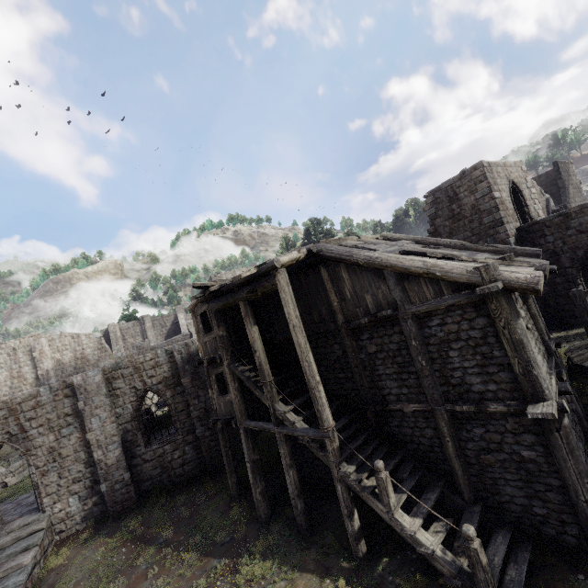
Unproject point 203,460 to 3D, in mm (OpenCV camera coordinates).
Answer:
(-5214, 9607, 16938)

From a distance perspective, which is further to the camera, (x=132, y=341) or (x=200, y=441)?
(x=132, y=341)

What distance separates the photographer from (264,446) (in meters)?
17.6

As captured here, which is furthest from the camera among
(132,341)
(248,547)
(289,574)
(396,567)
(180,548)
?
(132,341)

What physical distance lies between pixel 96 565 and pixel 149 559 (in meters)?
2.53

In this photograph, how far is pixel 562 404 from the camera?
659 centimetres

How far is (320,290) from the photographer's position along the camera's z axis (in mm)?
11109

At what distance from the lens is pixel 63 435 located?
15125 mm

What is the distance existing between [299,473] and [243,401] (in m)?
4.57

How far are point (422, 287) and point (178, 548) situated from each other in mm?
14071

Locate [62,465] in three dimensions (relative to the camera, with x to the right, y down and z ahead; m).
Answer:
(-11.77, 8.69, 14.91)

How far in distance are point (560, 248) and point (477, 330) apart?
14.2m

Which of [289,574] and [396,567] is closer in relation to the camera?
[396,567]

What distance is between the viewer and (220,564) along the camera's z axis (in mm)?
10500

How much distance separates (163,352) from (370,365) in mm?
12513

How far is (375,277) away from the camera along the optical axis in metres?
9.49

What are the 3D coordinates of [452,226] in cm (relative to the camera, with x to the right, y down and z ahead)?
(1099, -468, 2039)

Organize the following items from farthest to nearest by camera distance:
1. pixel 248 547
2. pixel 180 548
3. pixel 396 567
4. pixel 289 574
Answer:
1. pixel 180 548
2. pixel 248 547
3. pixel 289 574
4. pixel 396 567

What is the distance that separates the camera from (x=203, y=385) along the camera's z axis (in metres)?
17.2

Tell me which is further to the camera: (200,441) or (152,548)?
(200,441)

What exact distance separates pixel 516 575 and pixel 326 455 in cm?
494

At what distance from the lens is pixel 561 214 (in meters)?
16.3

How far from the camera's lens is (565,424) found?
6645mm
